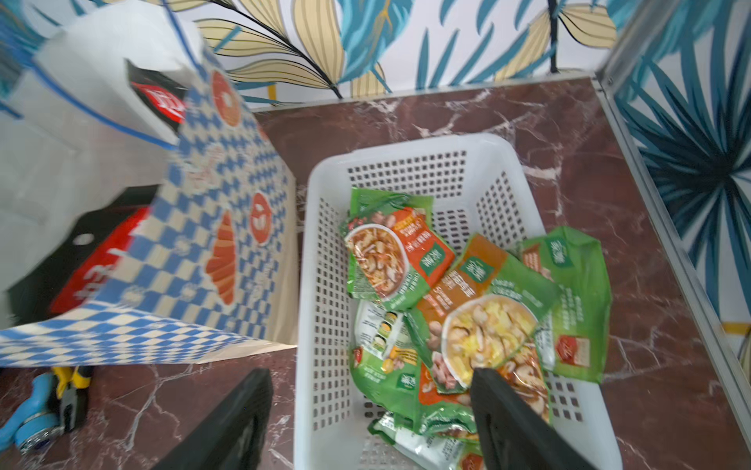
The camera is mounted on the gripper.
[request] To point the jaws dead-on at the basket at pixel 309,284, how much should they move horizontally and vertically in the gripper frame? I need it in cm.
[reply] Left 7.0 cm and down 9.6 cm.
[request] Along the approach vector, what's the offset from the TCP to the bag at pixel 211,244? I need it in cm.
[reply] Roughly 11.8 cm.
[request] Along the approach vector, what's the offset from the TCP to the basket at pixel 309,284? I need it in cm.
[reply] Roughly 17.8 cm.
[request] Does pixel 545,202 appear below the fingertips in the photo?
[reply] No.
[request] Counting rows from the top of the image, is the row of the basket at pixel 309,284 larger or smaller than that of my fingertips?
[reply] Smaller.
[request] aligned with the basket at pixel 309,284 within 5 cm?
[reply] No.
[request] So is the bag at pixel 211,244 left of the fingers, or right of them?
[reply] Left.
